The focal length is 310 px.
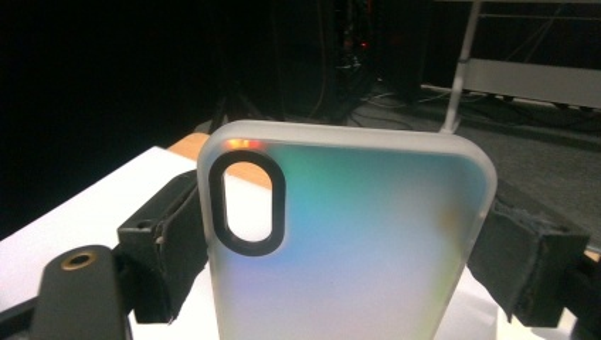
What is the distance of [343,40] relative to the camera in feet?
5.74

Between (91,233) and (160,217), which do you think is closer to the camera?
(160,217)

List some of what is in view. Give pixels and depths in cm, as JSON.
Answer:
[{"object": "case", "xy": [347, 240], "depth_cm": 7.8}]

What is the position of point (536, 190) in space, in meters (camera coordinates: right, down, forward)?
(0.981, 0.088, 1.267)

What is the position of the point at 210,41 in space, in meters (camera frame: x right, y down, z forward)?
(-0.406, -0.580, 1.395)

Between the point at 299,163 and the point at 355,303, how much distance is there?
4.6cm

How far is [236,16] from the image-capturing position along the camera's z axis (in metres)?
1.35

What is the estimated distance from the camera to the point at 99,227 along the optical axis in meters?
0.44

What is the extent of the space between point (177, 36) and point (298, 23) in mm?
518

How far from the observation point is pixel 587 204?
1184 millimetres

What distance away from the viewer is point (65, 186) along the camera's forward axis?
1.06 meters

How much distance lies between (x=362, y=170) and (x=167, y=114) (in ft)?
4.70

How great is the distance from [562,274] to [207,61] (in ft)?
5.14

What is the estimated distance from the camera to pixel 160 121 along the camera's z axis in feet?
4.35

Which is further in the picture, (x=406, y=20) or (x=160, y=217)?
(x=406, y=20)

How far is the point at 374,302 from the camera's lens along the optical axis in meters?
0.09

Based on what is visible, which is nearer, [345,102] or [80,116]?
[80,116]

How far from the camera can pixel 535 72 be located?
1268 mm
